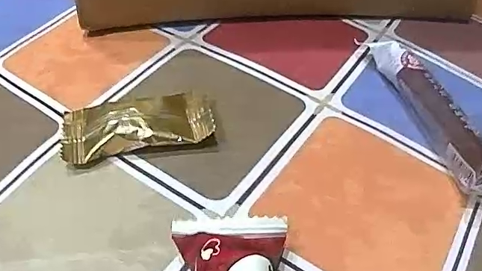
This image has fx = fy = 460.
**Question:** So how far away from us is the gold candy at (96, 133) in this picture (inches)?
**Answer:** 6.6 in

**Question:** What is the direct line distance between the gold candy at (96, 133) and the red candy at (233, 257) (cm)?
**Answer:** 8.1 cm

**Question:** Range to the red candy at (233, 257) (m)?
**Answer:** 0.120 m

